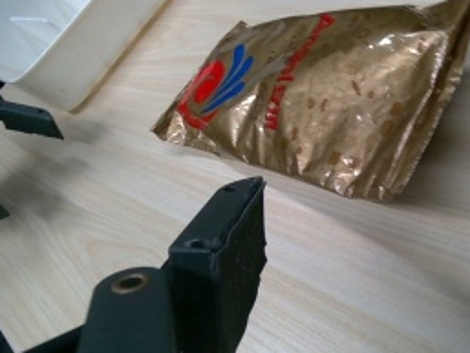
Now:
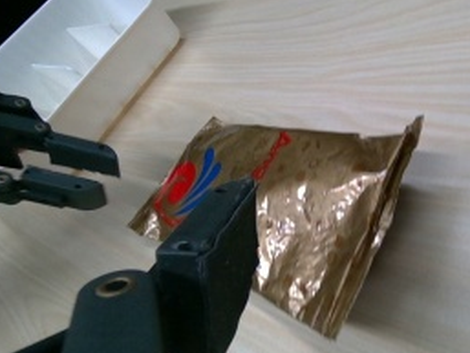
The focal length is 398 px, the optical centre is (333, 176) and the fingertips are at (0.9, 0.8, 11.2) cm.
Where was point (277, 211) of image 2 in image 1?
[320, 88]
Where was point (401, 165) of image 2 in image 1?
[468, 24]
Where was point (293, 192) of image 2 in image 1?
[340, 66]
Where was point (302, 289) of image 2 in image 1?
[351, 164]
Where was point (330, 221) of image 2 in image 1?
[385, 89]
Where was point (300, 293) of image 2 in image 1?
[349, 168]
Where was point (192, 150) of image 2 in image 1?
[219, 52]
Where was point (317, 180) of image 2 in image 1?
[368, 48]
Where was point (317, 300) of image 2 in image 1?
[370, 171]
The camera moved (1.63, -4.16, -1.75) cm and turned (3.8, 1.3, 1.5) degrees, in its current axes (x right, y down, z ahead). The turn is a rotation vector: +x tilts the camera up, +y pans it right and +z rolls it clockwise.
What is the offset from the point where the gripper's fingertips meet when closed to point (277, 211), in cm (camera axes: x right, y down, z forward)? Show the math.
Match in image 1: (320, 88)
Lens distortion: small
Without the rotation = (320, 88) rotated by (-3.8, -1.3, -1.5) degrees = (309, 116)
Parallax in y = 116 - 211 = -95 px
Pixels from centre = 116 - 176 = -60 px
Depth = (focal length * move down - pixels from centre * move ahead) / parallax = (398 * (-4.16) - (-60) * (-1.75)) / (-95) = (-1655.68 - 105) / (-95) = -1760.68 / (-95) = 18.5 cm
Right of the camera = (x - centre x) * depth / focal length = (277 - 333) * 18.5 / 398 = -2.6 cm
Down from the camera = (y - centre y) * depth / focal length = (211 - 176) * 18.5 / 398 = 1.6 cm
From the fingertips = (right, down, depth) - fingertips = (-2.6, 1.6, 18.5) - (0.9, 0.8, 11.2) = (-3.5, 0.8, 7.3) cm
Between the fingers? no
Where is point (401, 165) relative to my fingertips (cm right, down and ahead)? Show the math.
Match in image 1: (468, 24)
Lens distortion: small
Without the rotation = (468, 24) rotated by (-3.8, -1.3, -1.5) degrees = (452, 51)
Parallax in y = 51 - 165 = -114 px
Pixels from centre = 51 - 176 = -125 px
Depth = (focal length * move down - pixels from centre * move ahead) / parallax = (398 * (-4.16) - (-125) * (-1.75)) / (-114) = (-1655.68 - 218.75) / (-114) = -1874.43 / (-114) = 16.4 cm
Right of the camera = (x - centre x) * depth / focal length = (401 - 333) * 16.4 / 398 = 2.8 cm
Down from the camera = (y - centre y) * depth / focal length = (165 - 176) * 16.4 / 398 = -0.5 cm
From the fingertips = (right, down, depth) - fingertips = (2.8, -0.5, 16.4) - (0.9, 0.8, 11.2) = (1.9, -1.3, 5.2) cm
Between the fingers? no
